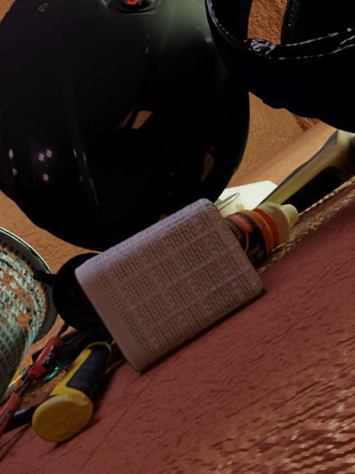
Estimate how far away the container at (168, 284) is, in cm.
55.1
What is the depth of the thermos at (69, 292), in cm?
73.1
